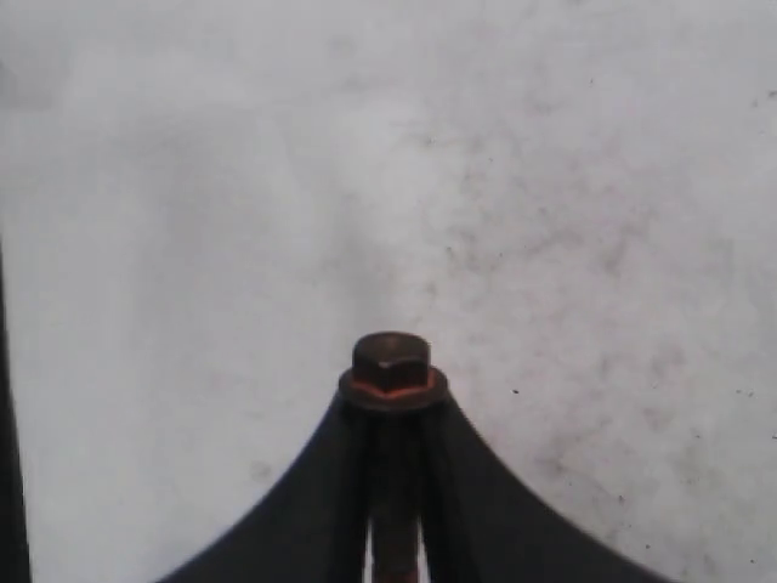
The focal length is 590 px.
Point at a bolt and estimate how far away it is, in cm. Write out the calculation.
Location: (390, 358)
Opposite edges: (352, 362), (429, 362)
Size in the image = 429 - 352 = 77 px
Actual size ~ 1.4 cm
Depth = focal length * actual size / size in the image = 590 * 1.4 / 77 = 10.7 cm
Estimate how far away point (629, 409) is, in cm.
27.2
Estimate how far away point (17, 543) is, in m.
0.29
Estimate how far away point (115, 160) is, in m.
0.32
